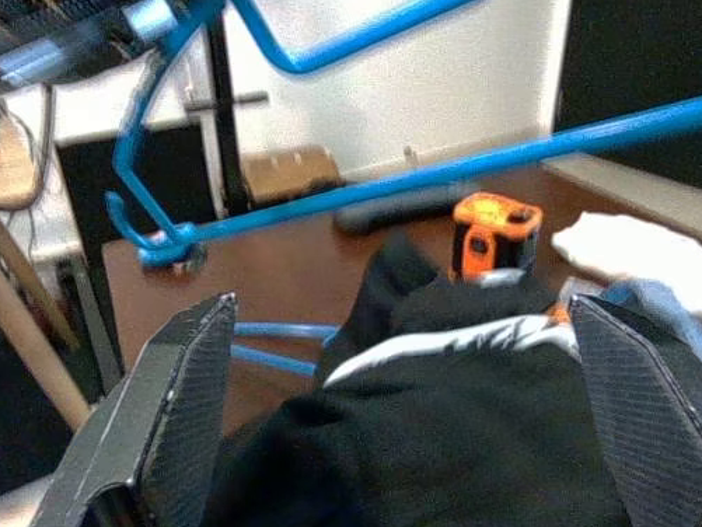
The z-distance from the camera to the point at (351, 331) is 38.6 cm.
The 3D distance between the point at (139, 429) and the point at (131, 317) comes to 51.4 cm.
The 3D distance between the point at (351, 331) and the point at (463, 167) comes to 18.7 cm.
